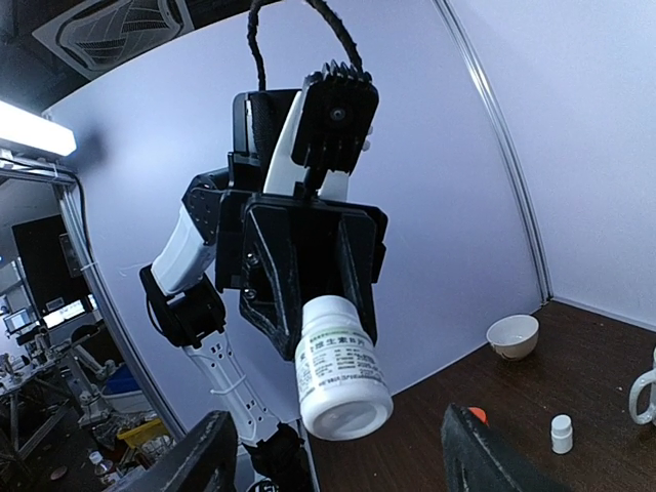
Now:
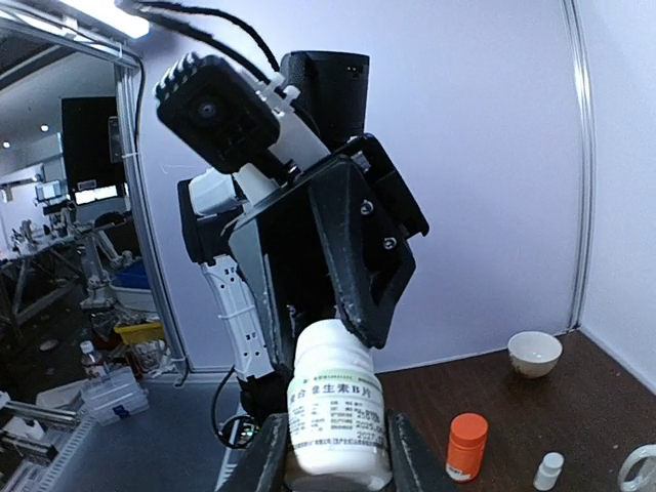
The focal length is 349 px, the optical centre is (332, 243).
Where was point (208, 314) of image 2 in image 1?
[203, 396]
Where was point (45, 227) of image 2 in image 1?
[23, 357]
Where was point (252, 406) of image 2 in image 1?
[266, 465]
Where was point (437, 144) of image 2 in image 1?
[360, 179]
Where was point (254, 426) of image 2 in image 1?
[274, 487]
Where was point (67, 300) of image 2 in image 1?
[63, 425]
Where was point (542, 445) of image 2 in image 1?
[550, 413]
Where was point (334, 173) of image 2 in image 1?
moved
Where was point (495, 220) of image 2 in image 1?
[437, 230]
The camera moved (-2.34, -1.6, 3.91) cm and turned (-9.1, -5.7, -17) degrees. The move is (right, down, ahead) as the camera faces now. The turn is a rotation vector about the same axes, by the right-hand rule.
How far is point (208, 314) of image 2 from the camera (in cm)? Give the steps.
Same point in image 1: (203, 396)
Lens distortion: too large to triangulate
Depth ≈ 73.8 cm
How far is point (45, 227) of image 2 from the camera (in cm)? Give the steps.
Same point in image 1: (23, 357)
Lens distortion: too large to triangulate
Depth ≈ 307.4 cm
